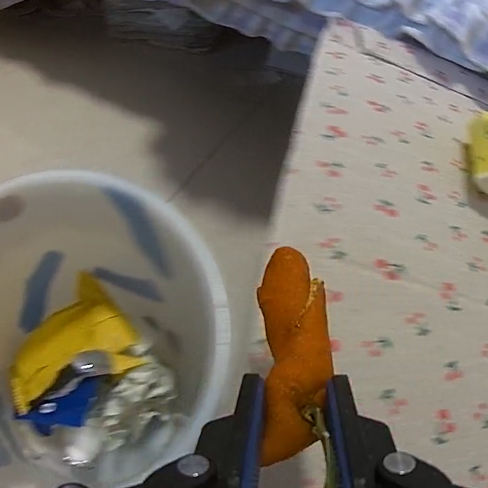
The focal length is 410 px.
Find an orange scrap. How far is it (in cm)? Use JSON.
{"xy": [291, 298], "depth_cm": 13.5}
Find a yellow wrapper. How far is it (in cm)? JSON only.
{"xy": [93, 322], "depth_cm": 25.7}
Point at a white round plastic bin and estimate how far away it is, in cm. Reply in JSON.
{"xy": [6, 260], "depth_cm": 21.6}
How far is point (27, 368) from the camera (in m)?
0.25
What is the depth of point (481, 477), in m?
0.18
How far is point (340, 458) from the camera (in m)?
0.08
